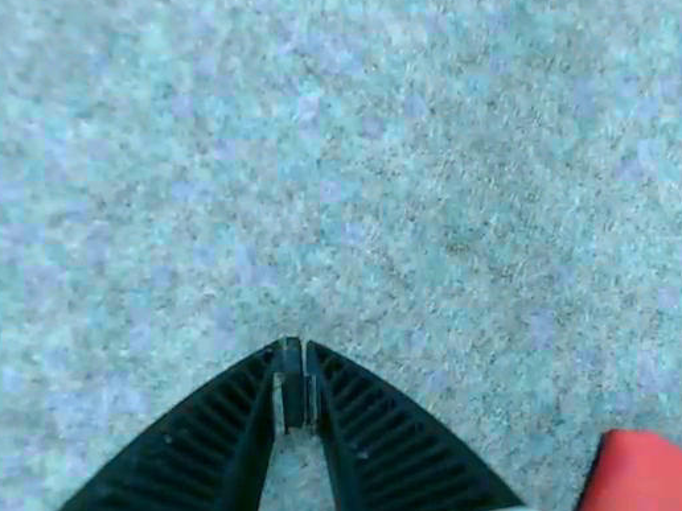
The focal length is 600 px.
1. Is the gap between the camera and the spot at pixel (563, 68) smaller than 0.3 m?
Yes.
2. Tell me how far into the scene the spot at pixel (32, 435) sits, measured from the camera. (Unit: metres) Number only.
0.121
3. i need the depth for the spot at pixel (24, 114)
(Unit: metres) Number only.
0.117
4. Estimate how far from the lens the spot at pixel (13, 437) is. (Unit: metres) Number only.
0.120
